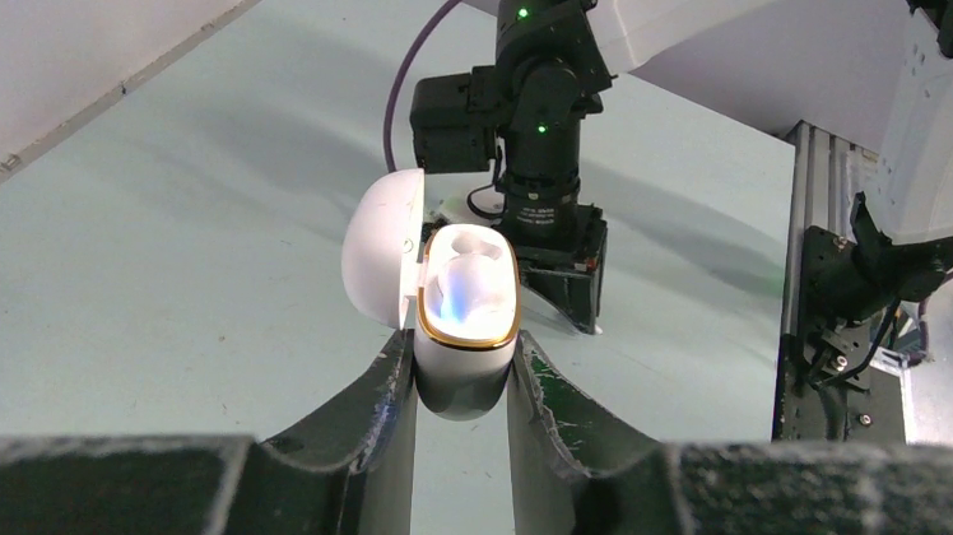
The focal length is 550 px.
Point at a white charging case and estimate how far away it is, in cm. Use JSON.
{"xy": [460, 285], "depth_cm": 11.7}
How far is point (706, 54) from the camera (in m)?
0.751
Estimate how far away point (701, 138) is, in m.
0.703
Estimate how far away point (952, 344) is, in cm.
58.5
